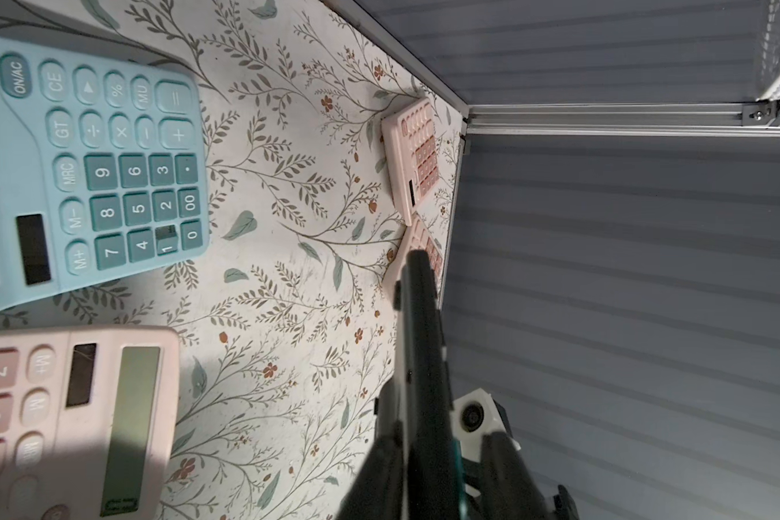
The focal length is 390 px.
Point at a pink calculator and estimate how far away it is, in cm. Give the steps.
Position in the image: (409, 128)
Opposite edges: (406, 108), (420, 202)
Apparent span = √((420 − 406)² + (202 − 108)²) = 95 px
True span ≈ 11.6 cm
Distance from the camera = focal length × true span / apparent span = 390 × 11.6 / 95 = 47.6 cm
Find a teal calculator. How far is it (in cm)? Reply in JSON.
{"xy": [47, 176], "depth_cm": 20.1}
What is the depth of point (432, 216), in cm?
60.7
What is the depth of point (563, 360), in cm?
64.5
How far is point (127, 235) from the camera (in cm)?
23.8
